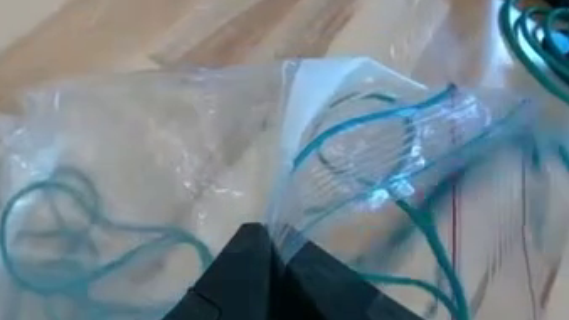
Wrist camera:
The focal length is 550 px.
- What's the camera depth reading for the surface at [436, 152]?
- 34.9cm
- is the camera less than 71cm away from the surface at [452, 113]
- yes
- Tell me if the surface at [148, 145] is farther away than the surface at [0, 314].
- yes
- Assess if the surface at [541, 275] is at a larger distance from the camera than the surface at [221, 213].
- yes
